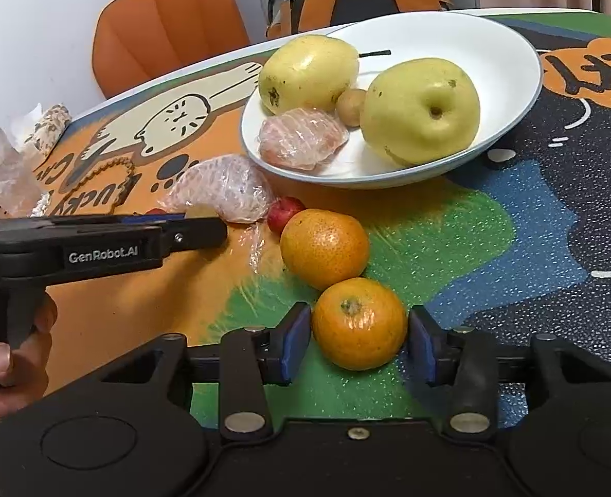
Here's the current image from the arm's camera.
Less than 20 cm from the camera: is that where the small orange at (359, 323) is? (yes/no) yes
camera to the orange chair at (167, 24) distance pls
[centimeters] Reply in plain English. 94.3 cm, roughly.
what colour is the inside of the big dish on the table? White
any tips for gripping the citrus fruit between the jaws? Close the jaws gently around its middle so it's held firmly without bruising or bursting the skin.
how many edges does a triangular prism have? Nine
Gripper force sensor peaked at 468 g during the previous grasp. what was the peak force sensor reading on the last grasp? 468 g
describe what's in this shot Two grippers, one held by a hand, are working over a colourful cartoon-print table with citrus fruit, plastic-wrapped items and a dish of other fruit.
